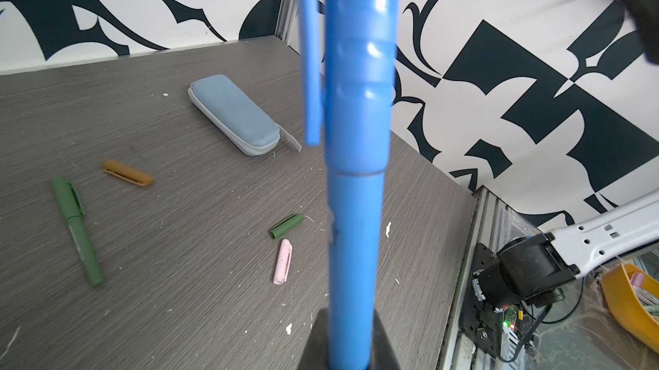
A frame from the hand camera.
Which side of the pink cap @ <286, 248> is the inner side, facing the green pen @ <67, 199>, in the image, left or right? left
Trimming the picture from its right side, which would disappear sooner: the pink cap @ <286, 248> or the green pen @ <67, 199>? the pink cap
Hit the pale blue zip case @ <220, 99> from its right side, as seen in the image: would it move toward the picture's middle? no
